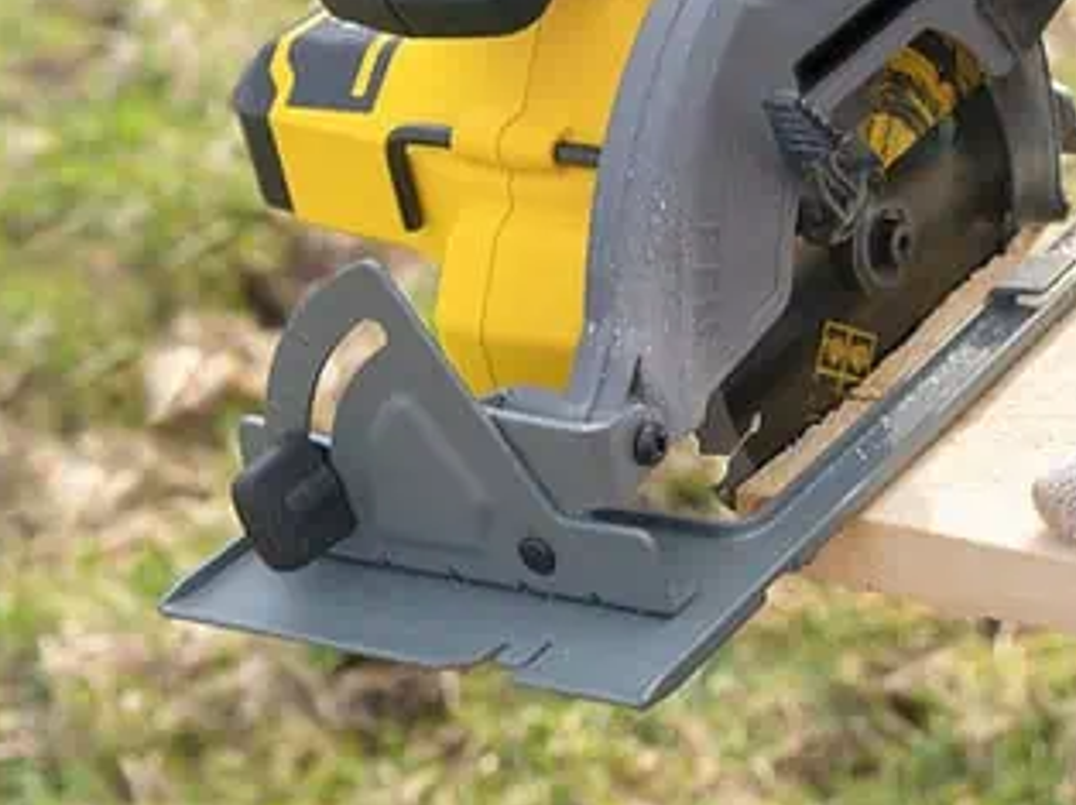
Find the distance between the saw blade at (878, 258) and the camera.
Approximately 39.2 inches.
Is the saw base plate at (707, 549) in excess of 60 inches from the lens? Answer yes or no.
No.
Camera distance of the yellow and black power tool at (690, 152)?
Approximately 36.0 inches.
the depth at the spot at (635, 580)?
Approximately 35.7 inches.
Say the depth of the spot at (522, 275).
Approximately 37.8 inches.
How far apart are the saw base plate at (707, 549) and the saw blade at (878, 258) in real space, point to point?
Approximately 3.9 inches.
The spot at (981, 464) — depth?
Approximately 38.5 inches.
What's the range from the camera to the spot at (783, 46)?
Approximately 36.8 inches.
